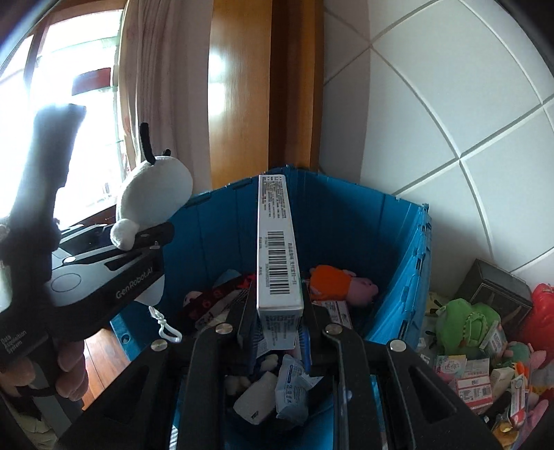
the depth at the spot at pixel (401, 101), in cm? 44.0 cm
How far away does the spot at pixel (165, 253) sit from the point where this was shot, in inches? 13.8 in
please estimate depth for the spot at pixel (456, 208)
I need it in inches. 17.9 in
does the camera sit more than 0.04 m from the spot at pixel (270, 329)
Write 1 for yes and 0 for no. 1
